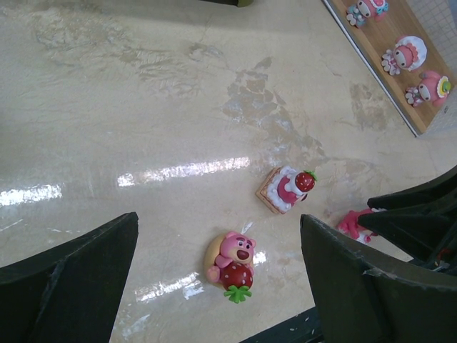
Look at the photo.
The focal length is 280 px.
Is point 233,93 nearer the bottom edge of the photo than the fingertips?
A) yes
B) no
B)
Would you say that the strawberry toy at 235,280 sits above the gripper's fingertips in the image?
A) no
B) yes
A)
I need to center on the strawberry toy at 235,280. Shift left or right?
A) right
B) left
A)
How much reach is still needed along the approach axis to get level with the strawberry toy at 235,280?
19 mm
